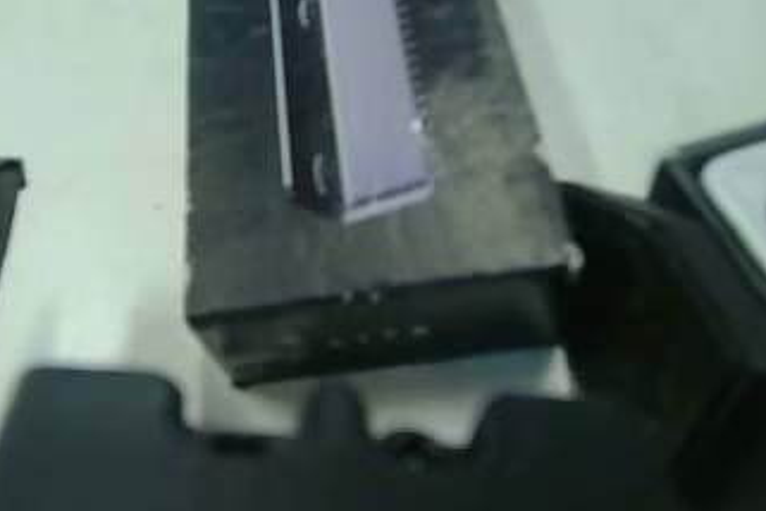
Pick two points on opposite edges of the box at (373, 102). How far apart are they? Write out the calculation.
Actual size ≈ 5.7 cm
Edges: (189, 149), (514, 68)
Apparent size = sqrt((514 - 189)^2 + (149 - 68)^2) = 335 px
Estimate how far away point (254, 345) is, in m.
0.114
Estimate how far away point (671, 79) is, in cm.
13.9
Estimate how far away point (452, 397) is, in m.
0.121
